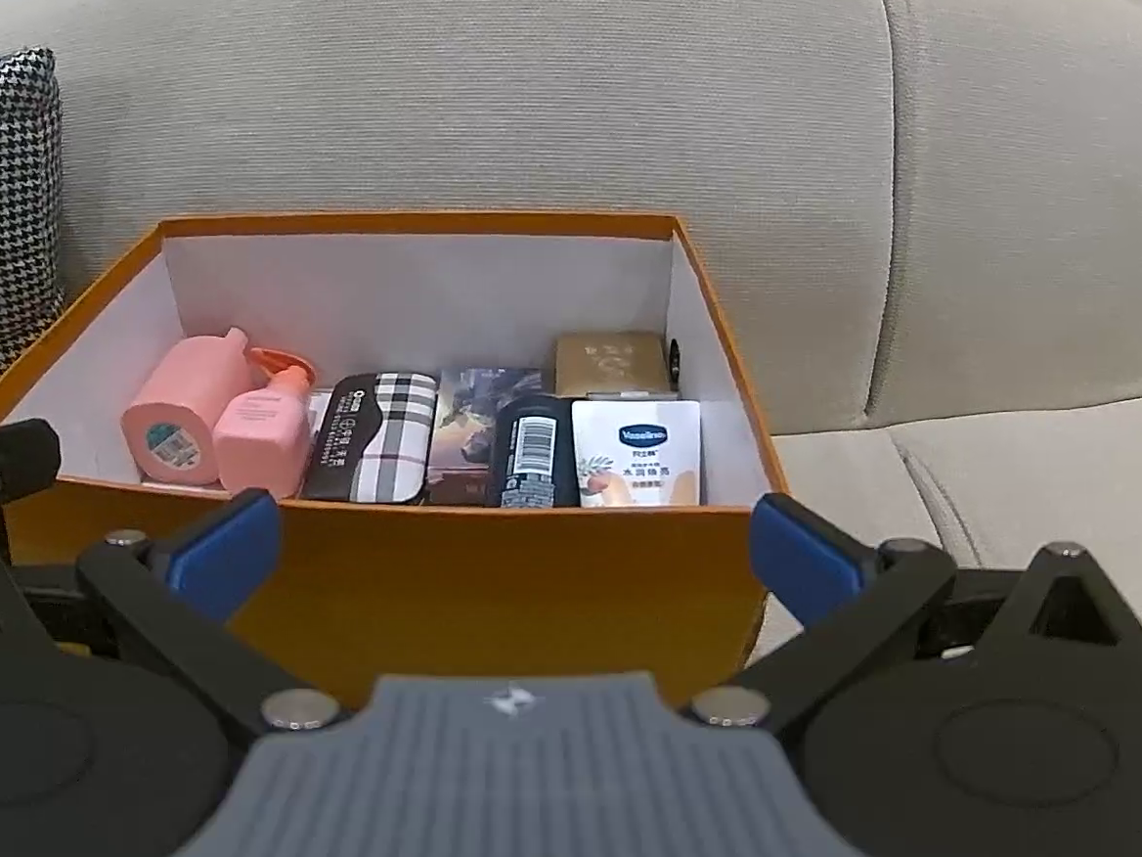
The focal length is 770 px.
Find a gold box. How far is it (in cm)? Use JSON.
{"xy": [609, 361], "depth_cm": 38.0}
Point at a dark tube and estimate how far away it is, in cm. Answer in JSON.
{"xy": [536, 447], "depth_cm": 31.8}
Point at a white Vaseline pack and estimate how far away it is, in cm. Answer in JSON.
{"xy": [636, 452], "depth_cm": 31.1}
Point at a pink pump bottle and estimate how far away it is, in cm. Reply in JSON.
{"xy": [264, 432], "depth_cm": 34.0}
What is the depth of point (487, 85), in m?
0.39
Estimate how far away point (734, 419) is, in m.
0.26
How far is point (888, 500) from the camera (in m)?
0.38
